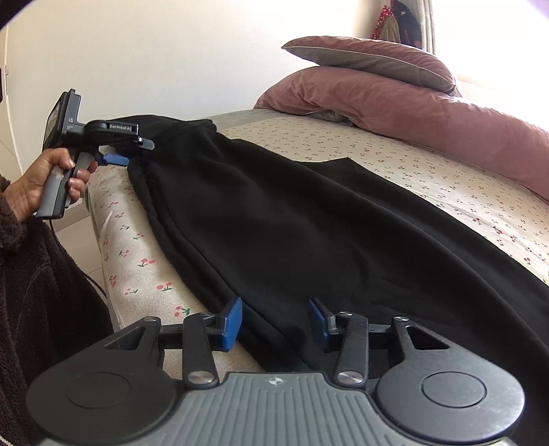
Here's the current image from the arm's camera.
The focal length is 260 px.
From the lens, the surface at (x=326, y=251) is about 23.3 cm away.
Judging by eye, the pink duvet located at (x=429, y=113) is 51.7 cm from the camera.
The depth of the pants located at (x=309, y=220) is 27.5 cm.
The surface at (x=181, y=82) is at a depth of 118.8 cm.
The vector from the pants located at (x=309, y=220) to the pink duvet located at (x=429, y=113) has a length of 53.4 cm.
For the surface at (x=203, y=51) versus the surface at (x=119, y=282), closer to the camera is the surface at (x=119, y=282).
The vector from the surface at (x=119, y=282) to the surface at (x=326, y=251) has a length of 19.7 cm.
